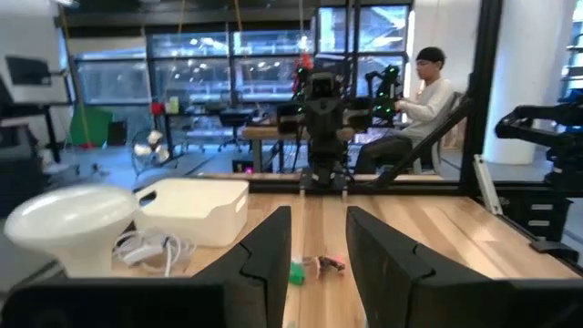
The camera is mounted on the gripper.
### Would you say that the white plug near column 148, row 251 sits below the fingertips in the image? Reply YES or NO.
YES

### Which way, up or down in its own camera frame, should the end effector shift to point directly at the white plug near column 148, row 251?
down

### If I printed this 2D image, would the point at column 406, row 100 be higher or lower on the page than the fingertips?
higher

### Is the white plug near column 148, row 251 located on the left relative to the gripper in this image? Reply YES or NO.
YES

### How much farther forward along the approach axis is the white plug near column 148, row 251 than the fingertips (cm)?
about 28.5 centimetres

